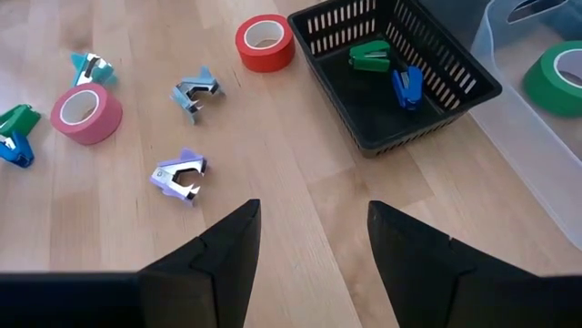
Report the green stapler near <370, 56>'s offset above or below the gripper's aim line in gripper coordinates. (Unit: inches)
up: 2.1
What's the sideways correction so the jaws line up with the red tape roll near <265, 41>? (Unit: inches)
left: 1.5
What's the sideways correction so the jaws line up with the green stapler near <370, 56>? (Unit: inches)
right: 2.7
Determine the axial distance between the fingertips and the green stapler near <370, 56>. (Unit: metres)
0.213
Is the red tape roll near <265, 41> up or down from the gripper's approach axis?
up
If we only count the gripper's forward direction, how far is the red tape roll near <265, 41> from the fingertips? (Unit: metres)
0.263
